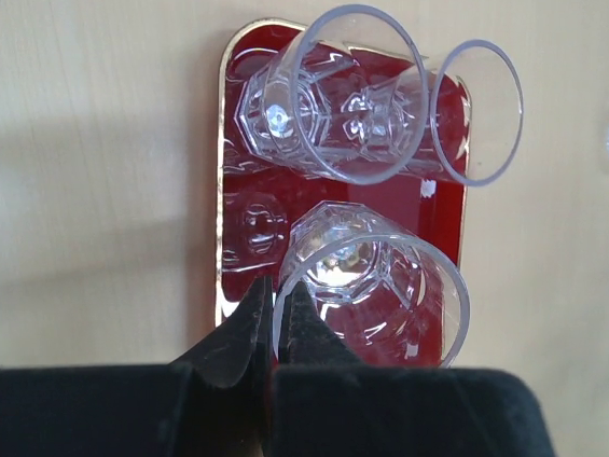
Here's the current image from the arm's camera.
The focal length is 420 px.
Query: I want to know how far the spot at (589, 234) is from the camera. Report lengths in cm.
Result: The range from the camera to the spot at (589, 234) is 40.0cm.
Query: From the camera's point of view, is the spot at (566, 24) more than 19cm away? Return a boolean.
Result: true
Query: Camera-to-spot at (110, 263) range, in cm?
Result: The spot at (110, 263) is at a depth of 18.3cm.
